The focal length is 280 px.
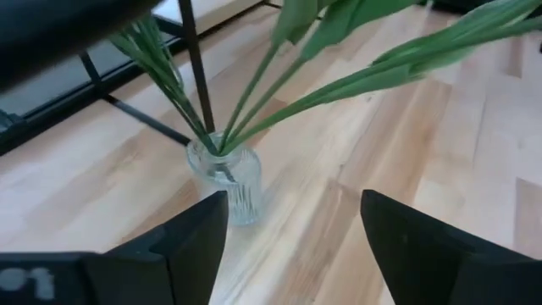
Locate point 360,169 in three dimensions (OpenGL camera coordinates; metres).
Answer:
(0.098, -0.017, -0.308)

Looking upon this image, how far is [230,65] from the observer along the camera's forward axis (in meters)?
0.437

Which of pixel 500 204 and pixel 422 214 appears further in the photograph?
pixel 500 204

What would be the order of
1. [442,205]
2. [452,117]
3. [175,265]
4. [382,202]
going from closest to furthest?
[175,265]
[382,202]
[442,205]
[452,117]

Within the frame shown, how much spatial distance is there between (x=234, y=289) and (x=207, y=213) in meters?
0.168

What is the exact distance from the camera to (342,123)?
35.7 cm

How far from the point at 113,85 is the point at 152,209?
0.708 feet

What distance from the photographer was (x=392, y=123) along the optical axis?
1.182 ft

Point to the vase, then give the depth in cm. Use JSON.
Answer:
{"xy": [226, 180], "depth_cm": 21.2}

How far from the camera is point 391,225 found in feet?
0.272

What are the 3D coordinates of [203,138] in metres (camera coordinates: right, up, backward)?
(-0.050, 0.012, -0.199)

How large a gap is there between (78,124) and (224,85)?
0.195 meters

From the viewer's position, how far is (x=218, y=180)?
212 mm

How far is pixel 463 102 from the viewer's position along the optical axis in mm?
394

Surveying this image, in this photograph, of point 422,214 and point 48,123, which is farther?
point 48,123

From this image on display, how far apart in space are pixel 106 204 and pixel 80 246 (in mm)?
44

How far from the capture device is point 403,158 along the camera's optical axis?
1.052 feet

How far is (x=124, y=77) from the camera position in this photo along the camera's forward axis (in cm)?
39.2
